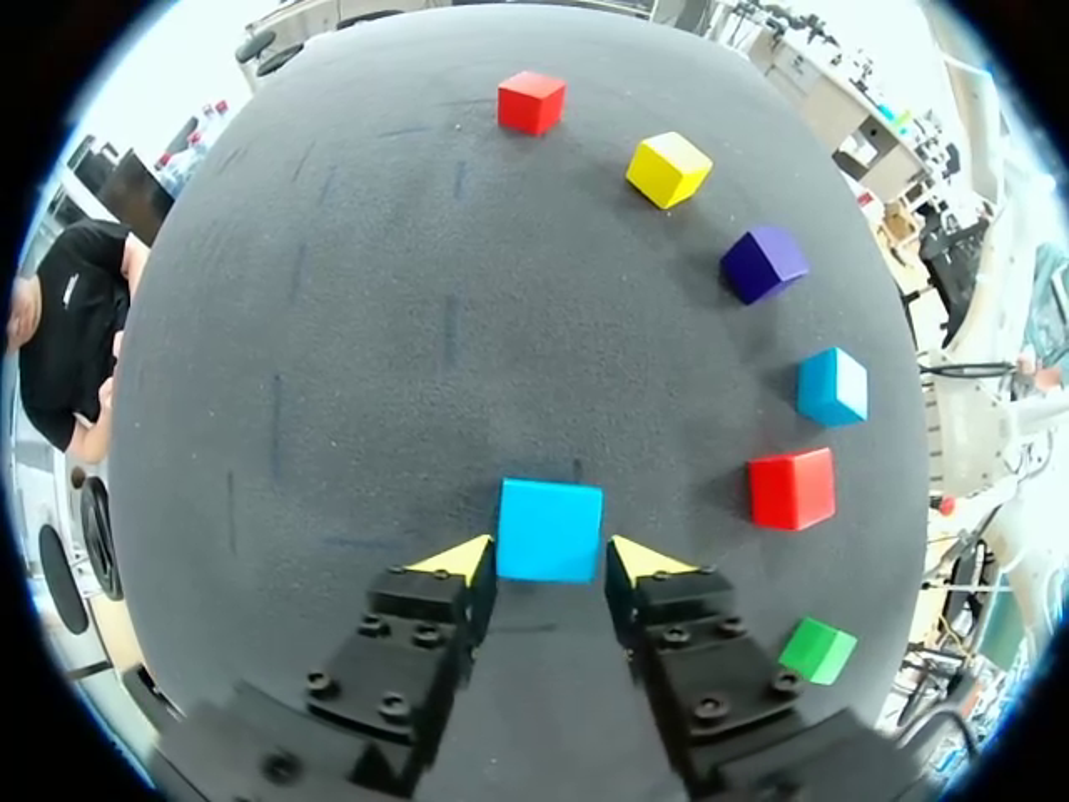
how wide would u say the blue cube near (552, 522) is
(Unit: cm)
Approx. 3.0 centimeters.
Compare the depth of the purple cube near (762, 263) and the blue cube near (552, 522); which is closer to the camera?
The blue cube.
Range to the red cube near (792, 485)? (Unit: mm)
Approx. 114 millimeters.
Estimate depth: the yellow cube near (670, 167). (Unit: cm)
Approx. 13.8 centimeters.
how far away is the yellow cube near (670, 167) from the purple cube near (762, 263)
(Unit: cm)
Approx. 6.5 centimeters.
